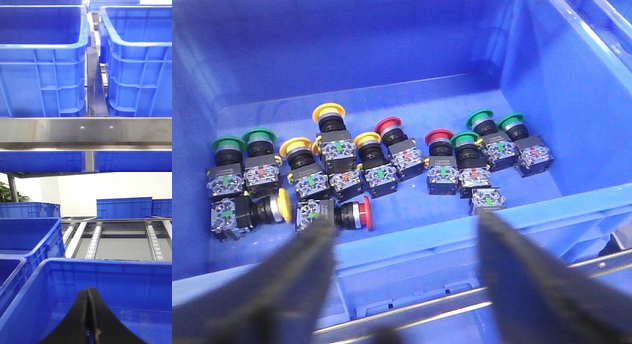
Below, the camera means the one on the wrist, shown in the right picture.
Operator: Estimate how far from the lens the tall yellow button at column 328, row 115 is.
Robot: 40.3 cm
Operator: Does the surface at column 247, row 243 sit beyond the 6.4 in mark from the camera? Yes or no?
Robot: yes
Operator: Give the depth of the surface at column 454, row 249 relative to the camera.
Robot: 24.4 cm
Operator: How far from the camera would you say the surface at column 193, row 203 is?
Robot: 34.4 cm
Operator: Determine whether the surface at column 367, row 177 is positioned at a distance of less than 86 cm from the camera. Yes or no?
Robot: yes
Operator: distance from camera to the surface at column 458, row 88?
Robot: 52.5 cm
